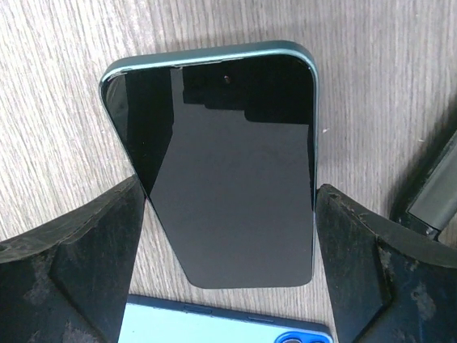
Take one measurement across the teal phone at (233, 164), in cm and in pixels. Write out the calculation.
Actual size: about 6.9 cm
Endpoints: (134, 168), (315, 162)
Size in pixels = sqrt((315 - 134)^2 + (168 - 162)^2) = 181 px
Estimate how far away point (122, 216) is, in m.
0.12
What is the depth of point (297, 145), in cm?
12.4
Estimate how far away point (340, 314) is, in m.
0.12
